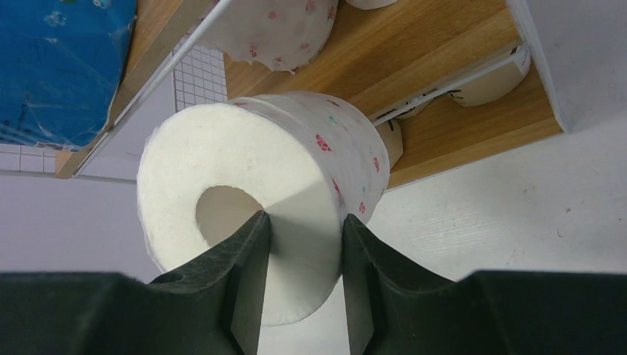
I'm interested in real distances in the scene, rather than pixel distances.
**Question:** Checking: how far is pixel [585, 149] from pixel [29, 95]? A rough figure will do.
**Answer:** roughly 48cm

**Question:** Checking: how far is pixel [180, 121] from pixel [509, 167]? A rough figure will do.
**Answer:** roughly 40cm

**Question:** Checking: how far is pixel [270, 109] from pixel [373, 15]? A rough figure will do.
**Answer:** roughly 17cm

